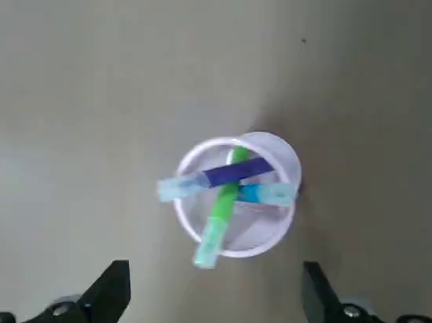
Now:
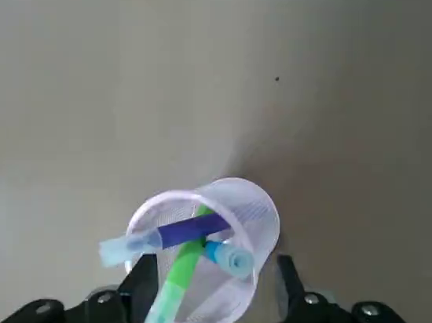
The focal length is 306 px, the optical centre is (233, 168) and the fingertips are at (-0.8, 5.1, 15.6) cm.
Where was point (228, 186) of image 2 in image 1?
[260, 136]
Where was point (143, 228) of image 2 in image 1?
[190, 171]
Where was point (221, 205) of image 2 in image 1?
[264, 150]
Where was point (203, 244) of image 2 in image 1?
[238, 187]
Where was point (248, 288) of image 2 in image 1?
[284, 220]
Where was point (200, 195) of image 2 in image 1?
[245, 141]
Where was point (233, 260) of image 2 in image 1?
[277, 193]
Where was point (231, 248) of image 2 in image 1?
[274, 185]
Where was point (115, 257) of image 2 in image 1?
[168, 195]
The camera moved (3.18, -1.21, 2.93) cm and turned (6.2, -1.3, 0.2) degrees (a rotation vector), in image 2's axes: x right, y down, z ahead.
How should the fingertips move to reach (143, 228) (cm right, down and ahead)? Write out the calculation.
In image 1: (190, 171)
Lens distortion: small
Corrected for the turn = (190, 171) rotated by (-6.2, 1.3, -0.2) degrees = (197, 204)
Parallax in x = 197 - 143 = 54 px
Pixels from centre = 197 - 233 = -36 px
Depth = (focal length · move right - pixels from centre · move ahead) / parallax = (306 · 3.18 - (-36) · 2.93) / 54 = (973.08 - (-105.48)) / 54 = 1078.56 / 54 = 20.0 cm
Right of the camera = (x - centre x) · depth / focal length = (143 - 233) · 20.0 / 306 = -5.9 cm
Down from the camera = (y - centre y) · depth / focal length = (228 - 168) · 20.0 / 306 = 3.9 cm
From the fingertips = (right, down, depth) - fingertips = (-5.9, 3.9, 20.0) - (-0.8, 5.1, 15.6) = (-5.1, -1.2, 4.4) cm
Is that point where the fingertips would close? no
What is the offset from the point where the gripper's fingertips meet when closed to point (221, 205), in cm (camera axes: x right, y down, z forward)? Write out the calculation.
In image 1: (264, 150)
Lens distortion: small
Corrected for the turn = (264, 150) rotated by (-6.2, 1.3, -0.2) degrees = (271, 183)
Parallax in x = 271 - 221 = 50 px
Pixels from centre = 271 - 233 = 38 px
Depth = (focal length · move right - pixels from centre · move ahead) / parallax = (306 · 3.18 - 38 · 2.93) / 50 = (973.08 - 111.34) / 50 = 861.74 / 50 = 17.2 cm
Right of the camera = (x - centre x) · depth / focal length = (221 - 233) · 17.2 / 306 = -0.7 cm
Down from the camera = (y - centre y) · depth / focal length = (205 - 168) · 17.2 / 306 = 2.1 cm
From the fingertips = (right, down, depth) - fingertips = (-0.7, 2.1, 17.2) - (-0.8, 5.1, 15.6) = (0.1, -3.0, 1.6) cm
Is that point where the fingertips would close? no
